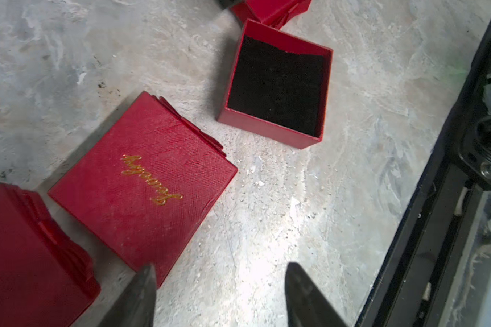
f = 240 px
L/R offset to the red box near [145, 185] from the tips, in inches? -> Left 1.8 inches.
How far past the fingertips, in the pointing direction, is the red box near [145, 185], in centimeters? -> 6.2 centimeters.
